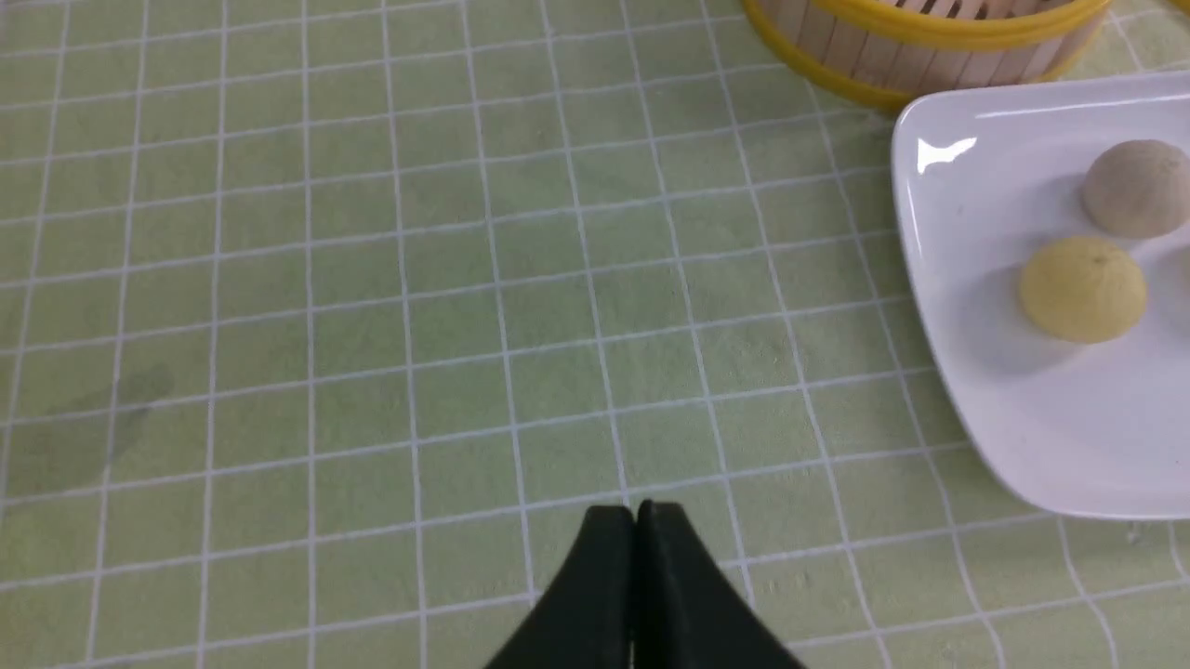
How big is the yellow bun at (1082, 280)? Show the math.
Physical span ≈ 5.3 cm
Endpoints: (1082, 236), (1082, 342)
Span in the image = 342 − 236 = 106 px
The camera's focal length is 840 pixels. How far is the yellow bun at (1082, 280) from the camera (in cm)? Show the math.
Distance from the camera = focal length × physical span / span in the image = 840 × 5.3 / 106 = 42.0 cm
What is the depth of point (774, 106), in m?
0.49
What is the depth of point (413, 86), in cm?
50.2
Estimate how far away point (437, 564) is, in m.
0.39
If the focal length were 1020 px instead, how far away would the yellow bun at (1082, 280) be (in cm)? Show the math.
Distance from the camera = focal length × physical span / span in the image = 1020 × 5.3 / 106 = 51.0 cm
